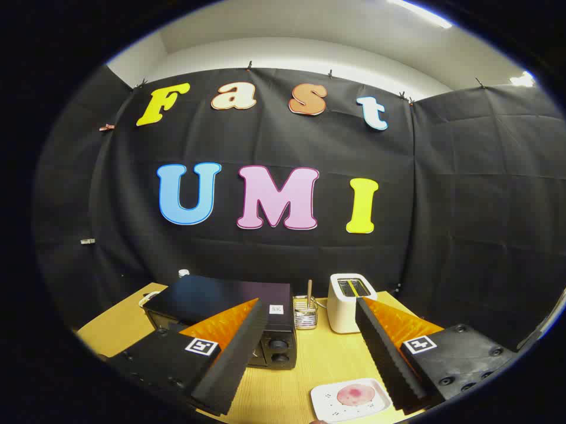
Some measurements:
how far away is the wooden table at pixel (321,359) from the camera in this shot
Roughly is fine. Estimated at 13 in.
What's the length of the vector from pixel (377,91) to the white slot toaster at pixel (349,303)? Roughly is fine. Straight line: 55 in.
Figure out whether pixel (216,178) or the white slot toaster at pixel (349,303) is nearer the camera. The white slot toaster at pixel (349,303) is closest.
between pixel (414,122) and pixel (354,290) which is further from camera My answer is pixel (414,122).
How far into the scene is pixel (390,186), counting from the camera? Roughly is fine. Around 36 in.
